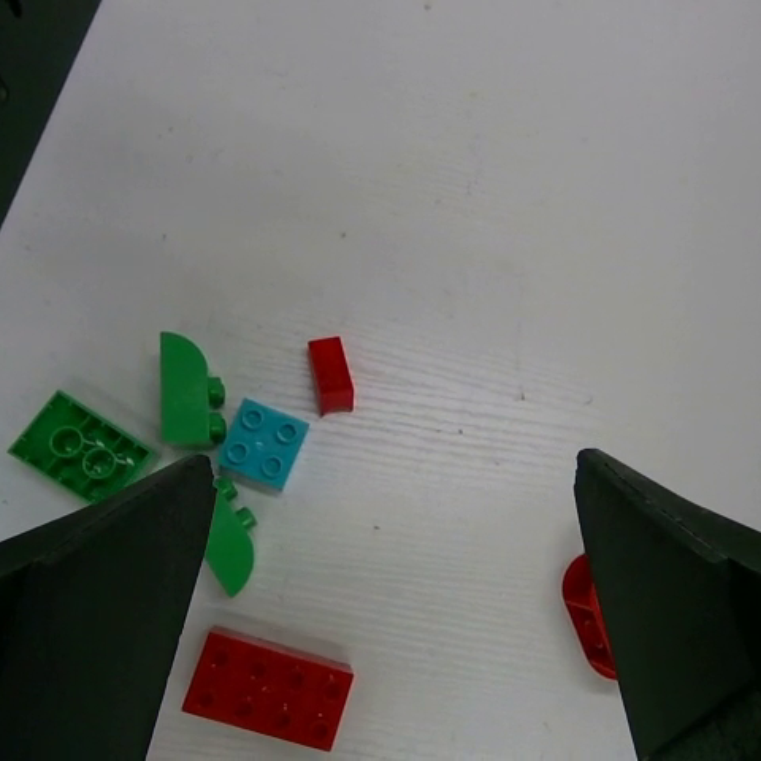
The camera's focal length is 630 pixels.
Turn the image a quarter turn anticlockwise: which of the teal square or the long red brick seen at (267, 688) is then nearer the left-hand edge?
The teal square.

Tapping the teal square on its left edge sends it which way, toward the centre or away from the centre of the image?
Toward the centre.

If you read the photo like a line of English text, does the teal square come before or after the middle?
Before.

